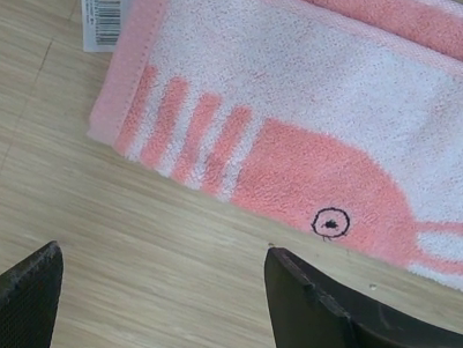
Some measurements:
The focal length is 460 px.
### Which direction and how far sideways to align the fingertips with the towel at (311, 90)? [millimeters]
It's 71mm right.

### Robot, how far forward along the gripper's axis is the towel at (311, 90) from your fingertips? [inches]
About 4.2in along the axis.

